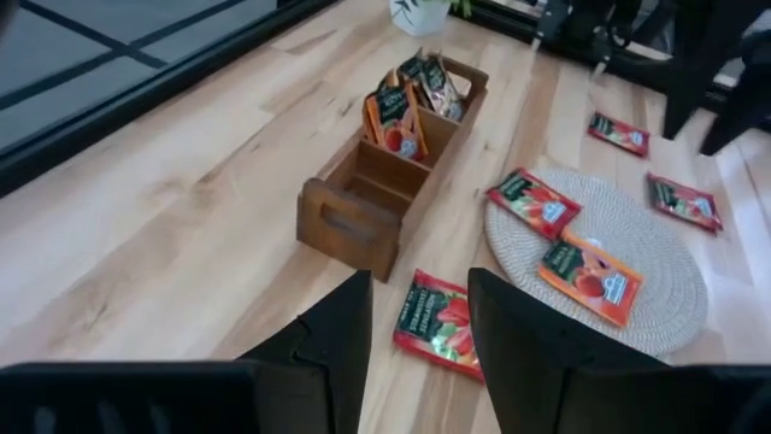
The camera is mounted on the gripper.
Horizontally, relative to the red sachet seen at (x=523, y=194), is the wooden tray seen at (x=349, y=222) left or right in the picture?
left
Is a 60 cm forward movement of the gripper going to overshoot the red sachet seen at (x=523, y=194) with the fingertips?
yep
